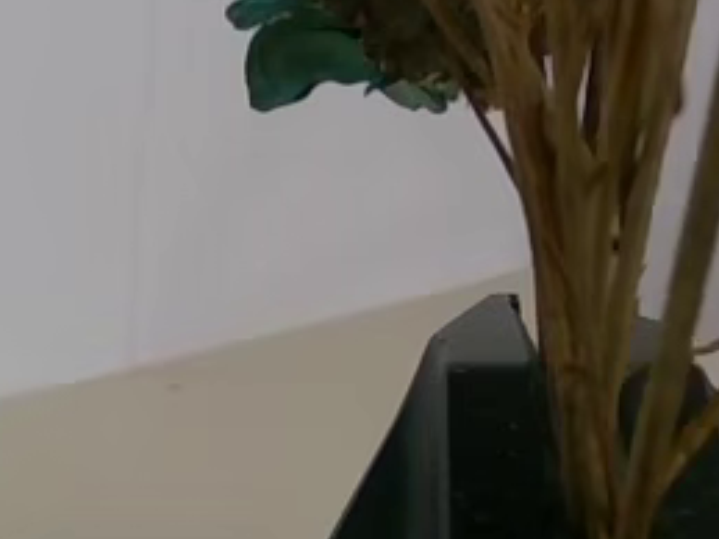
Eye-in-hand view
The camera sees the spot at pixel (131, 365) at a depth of 65.0cm.
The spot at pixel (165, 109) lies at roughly 59.8cm from the camera.
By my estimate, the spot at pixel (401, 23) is 9.7cm from the camera.
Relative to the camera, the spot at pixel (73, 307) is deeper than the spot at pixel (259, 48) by 48.9cm.
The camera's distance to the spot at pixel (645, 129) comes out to 6.8cm.
